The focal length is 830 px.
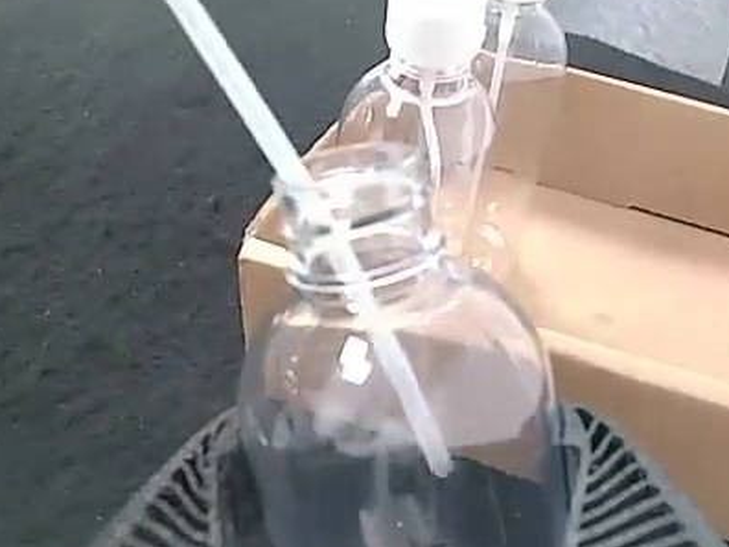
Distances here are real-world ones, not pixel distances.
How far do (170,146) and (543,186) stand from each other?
0.151m

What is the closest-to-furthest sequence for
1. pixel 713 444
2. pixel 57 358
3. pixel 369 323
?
pixel 369 323, pixel 713 444, pixel 57 358

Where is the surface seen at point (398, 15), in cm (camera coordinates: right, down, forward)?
(0.8, -6.1, 19.9)

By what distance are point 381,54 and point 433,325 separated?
0.324 m

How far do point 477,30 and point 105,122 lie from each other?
0.196m

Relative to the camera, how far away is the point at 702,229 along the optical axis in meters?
0.323

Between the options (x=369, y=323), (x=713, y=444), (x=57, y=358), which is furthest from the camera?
(x=57, y=358)

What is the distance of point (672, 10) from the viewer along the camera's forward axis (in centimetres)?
62.5

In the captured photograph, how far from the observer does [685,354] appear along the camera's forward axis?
274 millimetres

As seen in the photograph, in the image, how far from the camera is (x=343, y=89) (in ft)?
1.246

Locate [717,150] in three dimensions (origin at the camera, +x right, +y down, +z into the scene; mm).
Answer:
(129, -45, 299)

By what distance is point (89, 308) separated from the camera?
0.272 metres

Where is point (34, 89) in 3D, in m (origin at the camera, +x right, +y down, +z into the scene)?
(-0.138, -0.077, 0.364)

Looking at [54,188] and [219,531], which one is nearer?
[219,531]

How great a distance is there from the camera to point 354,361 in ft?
0.332

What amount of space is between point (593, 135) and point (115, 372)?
19.3cm

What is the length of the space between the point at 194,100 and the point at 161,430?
174 mm

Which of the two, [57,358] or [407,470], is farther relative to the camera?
[57,358]

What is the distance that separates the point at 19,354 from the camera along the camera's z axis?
0.257 metres

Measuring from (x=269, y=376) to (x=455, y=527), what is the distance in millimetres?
31

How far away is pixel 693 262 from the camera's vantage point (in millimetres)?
309

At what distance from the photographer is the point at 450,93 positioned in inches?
8.23

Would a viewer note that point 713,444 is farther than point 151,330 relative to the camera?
No
